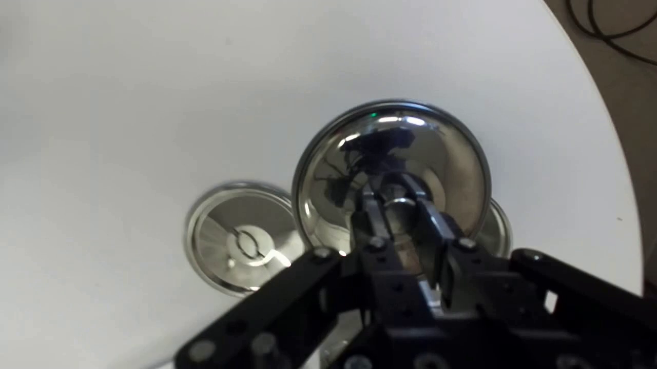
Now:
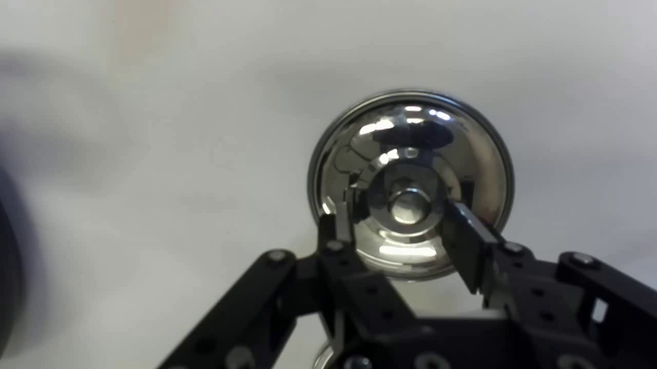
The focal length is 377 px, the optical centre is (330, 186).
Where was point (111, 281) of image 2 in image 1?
[3, 151]
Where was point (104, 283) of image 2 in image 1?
out of view
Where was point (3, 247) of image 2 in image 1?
out of view
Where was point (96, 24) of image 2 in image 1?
out of view
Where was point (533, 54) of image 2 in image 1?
out of view
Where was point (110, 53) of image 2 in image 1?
out of view
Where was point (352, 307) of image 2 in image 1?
on the gripper
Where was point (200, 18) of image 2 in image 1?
out of view
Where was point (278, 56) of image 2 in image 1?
out of view
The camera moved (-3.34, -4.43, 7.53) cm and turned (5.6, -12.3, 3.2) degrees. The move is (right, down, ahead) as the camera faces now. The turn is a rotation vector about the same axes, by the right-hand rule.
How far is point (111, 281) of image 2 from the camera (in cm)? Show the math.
Match in image 1: (3, 151)
Lens distortion: small
Without the rotation = (3, 151) rotated by (-5.6, 12.3, -3.2) degrees = (124, 204)
Parallax in y = 204 − 281 = -77 px
Pixels from centre = 204 − 186 = 18 px
Depth = (focal length × move down − pixels from centre × move ahead) ÷ parallax = (377 × (-4.43) − 18 × 7.53) ÷ (-77) = (-1670.11 − 135.54) ÷ (-77) = -1805.65 ÷ (-77) = 23.5 cm
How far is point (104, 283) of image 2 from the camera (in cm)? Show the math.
Match in image 1: out of view, so can't triangulate
Estimated depth ≈ 23.3 cm
